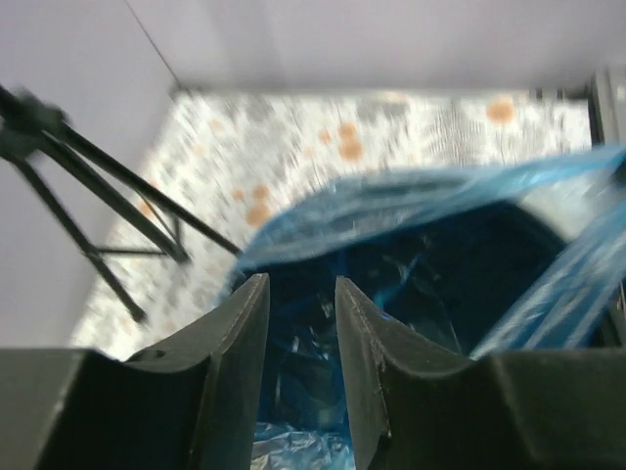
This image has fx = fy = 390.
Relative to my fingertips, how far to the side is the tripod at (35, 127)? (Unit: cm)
left 21.5 centimetres
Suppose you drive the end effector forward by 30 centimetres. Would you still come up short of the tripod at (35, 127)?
no
